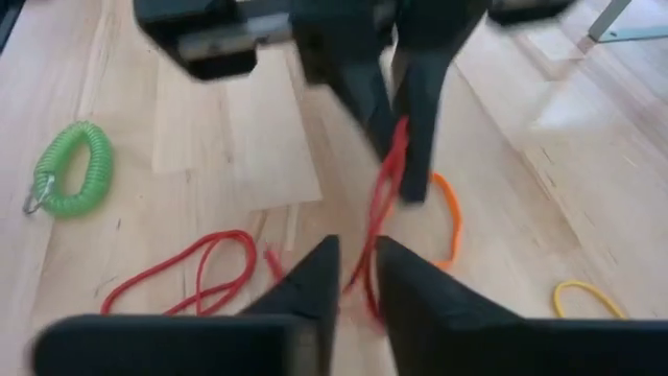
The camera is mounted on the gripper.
From this vantage point, how far off is point (x=539, y=193) (centimeters)? Return JSON.
=> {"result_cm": 21.1}
Tell me the distance from the viewpoint to point (x=582, y=86). Report lengths in centimeters. Return JSON.
=> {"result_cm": 28.1}
Give me the difference in range between point (x=613, y=56) and point (x=497, y=301), the first being farther. Report lengths in centimeters. Return JSON.
=> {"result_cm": 14.3}
How far is it from point (x=217, y=74) over to point (x=324, y=28) (centimeters)? Return JSON.
=> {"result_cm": 7.3}
What's the camera's distance to point (x=324, y=28) (centimeters)? Return JSON.
=> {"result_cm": 11.7}
